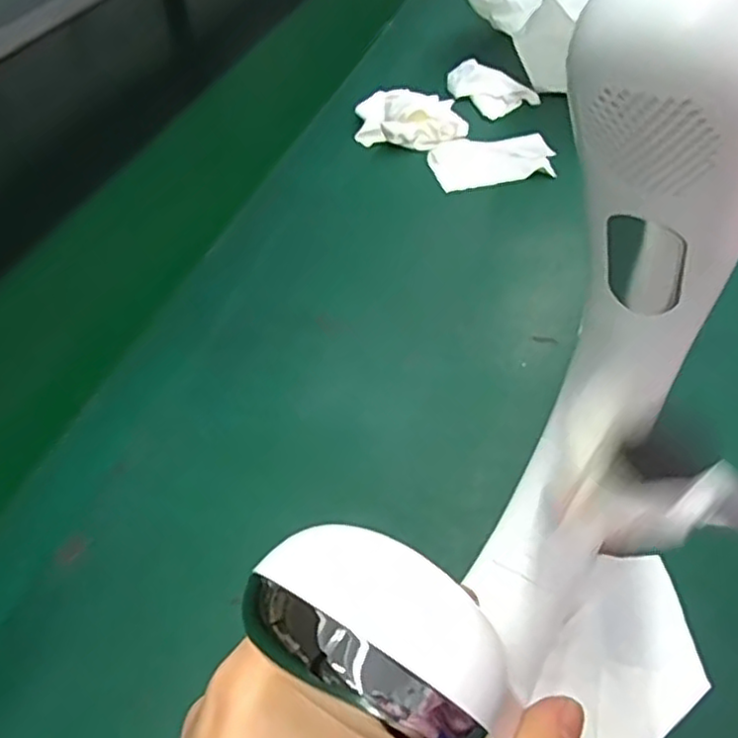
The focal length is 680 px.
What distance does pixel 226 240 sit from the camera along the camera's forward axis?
0.485 metres

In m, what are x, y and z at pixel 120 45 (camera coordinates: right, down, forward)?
(-0.654, -0.852, 1.797)

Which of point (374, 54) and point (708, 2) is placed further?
point (374, 54)

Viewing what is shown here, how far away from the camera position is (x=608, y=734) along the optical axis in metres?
0.251

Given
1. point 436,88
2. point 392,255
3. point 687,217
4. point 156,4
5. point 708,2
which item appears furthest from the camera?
point 156,4

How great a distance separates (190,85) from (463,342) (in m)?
1.768

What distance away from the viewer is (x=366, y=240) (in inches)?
19.03

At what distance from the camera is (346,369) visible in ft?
1.301

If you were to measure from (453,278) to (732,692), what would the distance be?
27.2cm

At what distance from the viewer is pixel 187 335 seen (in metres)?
0.404

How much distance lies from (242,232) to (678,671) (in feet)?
1.239

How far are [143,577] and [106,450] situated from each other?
0.243 feet

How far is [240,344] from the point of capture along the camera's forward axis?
0.403 metres

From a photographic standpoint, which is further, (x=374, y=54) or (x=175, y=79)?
(x=175, y=79)

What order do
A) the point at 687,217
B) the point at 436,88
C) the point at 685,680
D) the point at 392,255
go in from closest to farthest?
the point at 687,217 < the point at 685,680 < the point at 392,255 < the point at 436,88

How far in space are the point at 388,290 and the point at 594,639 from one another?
0.246m

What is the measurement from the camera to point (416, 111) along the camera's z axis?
1.793ft

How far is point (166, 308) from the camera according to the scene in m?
0.429

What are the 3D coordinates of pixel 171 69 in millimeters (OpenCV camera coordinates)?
(-540, -819, 1871)

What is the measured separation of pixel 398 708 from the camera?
10.9 cm

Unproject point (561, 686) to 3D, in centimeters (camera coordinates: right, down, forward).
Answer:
(7.4, 12.2, 26.3)

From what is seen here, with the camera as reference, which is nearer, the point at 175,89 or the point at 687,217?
the point at 687,217
